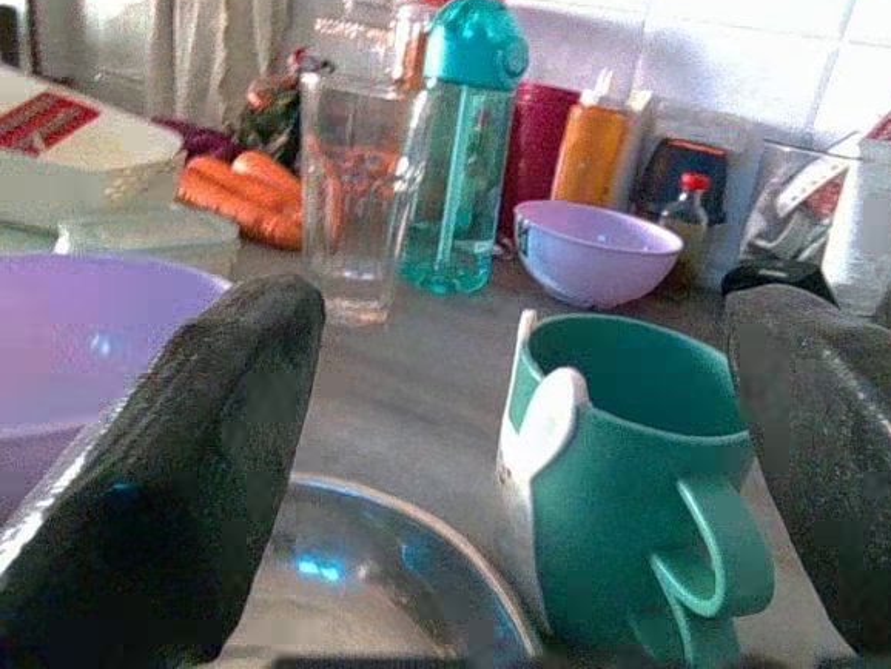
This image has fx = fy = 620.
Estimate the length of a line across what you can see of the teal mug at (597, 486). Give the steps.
Real span ≈ 7.3 cm
Edges: (498, 481), (738, 495)
Span in the image = √((738 - 498)² + (495 - 481)²) = 240 px
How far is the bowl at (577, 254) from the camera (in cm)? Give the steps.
Real span ≈ 12.0 cm
Edges: (515, 243), (668, 272)
Span in the image = √((668 - 515)² + (272 - 243)²) = 156 px
Depth = focal length × real span / span in the image = 620 × 12.0 / 156 = 47.7 cm
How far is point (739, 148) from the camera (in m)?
0.564
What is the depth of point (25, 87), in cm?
47.7
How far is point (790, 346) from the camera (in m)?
0.079
